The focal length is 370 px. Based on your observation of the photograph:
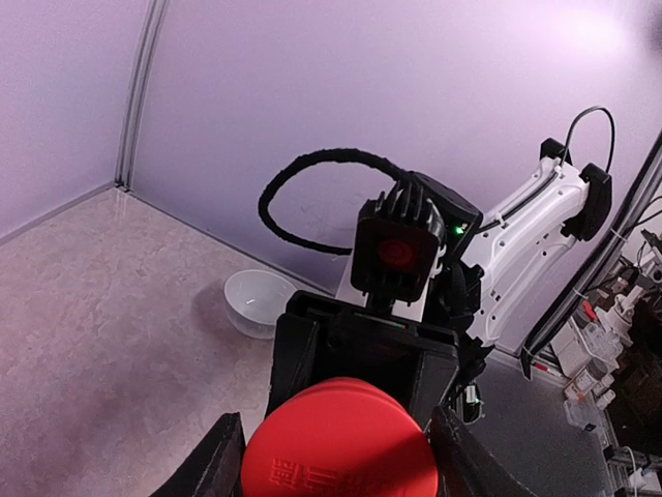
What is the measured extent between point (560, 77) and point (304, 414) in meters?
0.664

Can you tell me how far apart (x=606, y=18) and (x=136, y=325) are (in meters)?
0.915

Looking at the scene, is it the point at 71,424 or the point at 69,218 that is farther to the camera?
the point at 69,218

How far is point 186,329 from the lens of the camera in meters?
0.495

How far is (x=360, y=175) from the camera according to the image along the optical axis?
66.7 centimetres

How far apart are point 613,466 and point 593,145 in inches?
25.74

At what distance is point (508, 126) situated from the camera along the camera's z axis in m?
0.559

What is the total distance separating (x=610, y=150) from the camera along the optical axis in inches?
20.17

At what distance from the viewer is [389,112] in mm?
602

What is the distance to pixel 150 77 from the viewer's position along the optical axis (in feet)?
2.196

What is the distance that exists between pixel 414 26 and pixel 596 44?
331 millimetres

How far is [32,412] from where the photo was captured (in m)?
0.288

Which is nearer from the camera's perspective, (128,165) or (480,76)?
(480,76)

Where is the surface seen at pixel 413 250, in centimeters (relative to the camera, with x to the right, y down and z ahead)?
(3.3, 0.0, 14.8)

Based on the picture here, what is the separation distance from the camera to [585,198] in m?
0.342

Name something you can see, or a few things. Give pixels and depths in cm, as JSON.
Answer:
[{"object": "white bowl", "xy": [260, 300], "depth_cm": 55.0}]

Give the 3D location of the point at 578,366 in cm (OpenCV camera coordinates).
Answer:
(57.5, 27.2, 68.9)

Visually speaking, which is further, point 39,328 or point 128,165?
point 128,165
